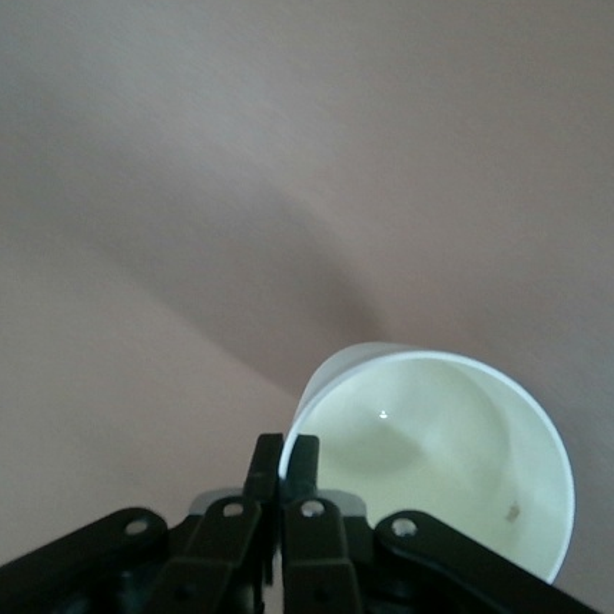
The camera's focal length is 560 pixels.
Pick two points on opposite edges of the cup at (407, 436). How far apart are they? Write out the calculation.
True span ≈ 8.0 cm
Opposite edges: (300, 401), (572, 491)
Apparent span = √((572 - 300)² + (491 - 401)²) = 287 px
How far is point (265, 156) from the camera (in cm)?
25.7
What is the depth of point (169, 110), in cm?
25.9
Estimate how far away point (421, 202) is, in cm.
25.3
